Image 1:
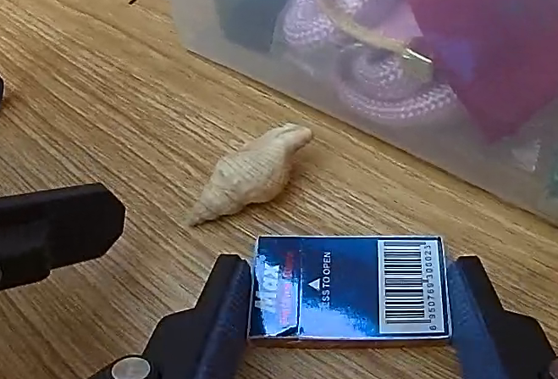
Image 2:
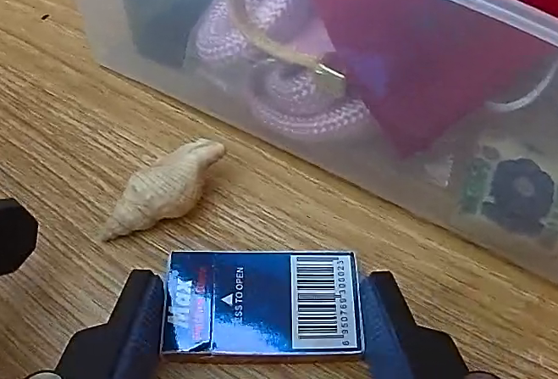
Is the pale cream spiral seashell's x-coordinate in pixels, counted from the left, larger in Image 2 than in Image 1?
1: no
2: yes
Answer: 1
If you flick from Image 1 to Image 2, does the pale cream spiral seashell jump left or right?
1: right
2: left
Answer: 2
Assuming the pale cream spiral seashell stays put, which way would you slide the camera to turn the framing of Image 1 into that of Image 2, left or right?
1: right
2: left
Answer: 1
